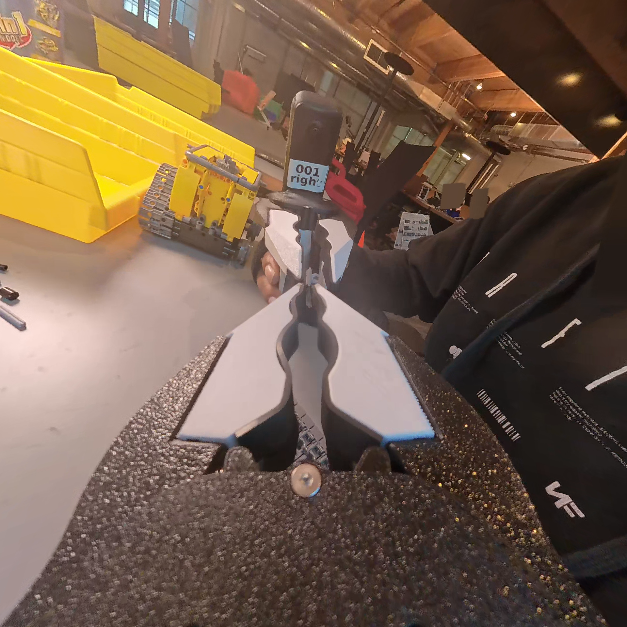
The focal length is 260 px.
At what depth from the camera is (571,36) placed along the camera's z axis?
114.90 inches

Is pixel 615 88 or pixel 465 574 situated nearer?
pixel 465 574

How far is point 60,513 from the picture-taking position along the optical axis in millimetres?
131

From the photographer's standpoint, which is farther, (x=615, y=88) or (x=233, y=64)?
(x=233, y=64)

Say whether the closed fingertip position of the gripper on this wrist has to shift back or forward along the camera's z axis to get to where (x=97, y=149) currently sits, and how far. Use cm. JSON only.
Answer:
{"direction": "forward", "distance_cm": 23.1}

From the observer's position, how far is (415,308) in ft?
1.425

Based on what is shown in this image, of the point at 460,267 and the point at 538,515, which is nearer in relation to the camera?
the point at 538,515

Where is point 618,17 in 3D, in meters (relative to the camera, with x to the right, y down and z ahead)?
(3.161, -3.073, 2.731)

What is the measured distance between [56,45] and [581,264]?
2.601 feet

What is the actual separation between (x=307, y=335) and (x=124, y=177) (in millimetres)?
376

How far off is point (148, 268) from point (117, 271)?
3.0 cm

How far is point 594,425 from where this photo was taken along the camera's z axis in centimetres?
18.8

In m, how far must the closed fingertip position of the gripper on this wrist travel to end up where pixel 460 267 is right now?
0.304

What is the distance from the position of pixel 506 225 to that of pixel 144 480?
0.406 m

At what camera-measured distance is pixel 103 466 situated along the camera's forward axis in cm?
6.0

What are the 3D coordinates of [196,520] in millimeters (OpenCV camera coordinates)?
(-21, 36, 46)

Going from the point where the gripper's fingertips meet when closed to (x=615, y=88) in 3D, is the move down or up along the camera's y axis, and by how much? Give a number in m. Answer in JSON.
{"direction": "up", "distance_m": 2.758}

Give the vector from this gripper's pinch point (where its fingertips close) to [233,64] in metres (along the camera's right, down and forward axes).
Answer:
(-1.221, -3.808, 3.885)

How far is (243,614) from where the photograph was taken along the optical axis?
1.47 inches

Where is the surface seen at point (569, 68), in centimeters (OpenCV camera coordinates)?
(305.6, -292.7, 313.8)

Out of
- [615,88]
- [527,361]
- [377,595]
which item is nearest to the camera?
[377,595]

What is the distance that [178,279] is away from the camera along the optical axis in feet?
0.994

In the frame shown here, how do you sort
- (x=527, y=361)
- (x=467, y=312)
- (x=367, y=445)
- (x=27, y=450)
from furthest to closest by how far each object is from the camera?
(x=467, y=312), (x=527, y=361), (x=27, y=450), (x=367, y=445)

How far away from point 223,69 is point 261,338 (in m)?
5.457

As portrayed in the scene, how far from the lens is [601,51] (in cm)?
289.1

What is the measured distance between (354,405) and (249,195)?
0.321 metres

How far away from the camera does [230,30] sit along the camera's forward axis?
398.5cm
